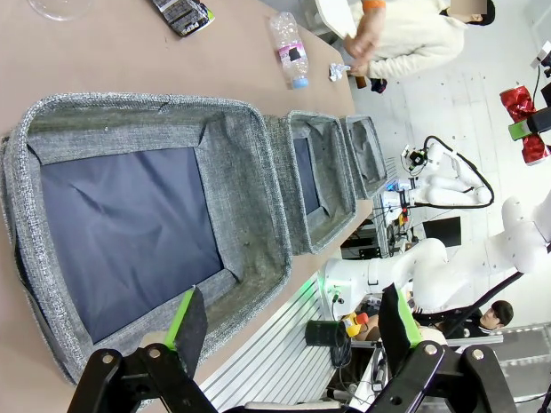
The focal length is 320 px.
Q: What's the camera's distance to pixel (109, 9)?
A) 137mm B) 286mm
A: B)
Q: depth of pixel (493, 131)
A) 3966mm B) 2833mm
A: B)
Q: Is pixel (423, 214) less than 7000mm away from where the picture was taken?
A) Yes B) No
A: A)
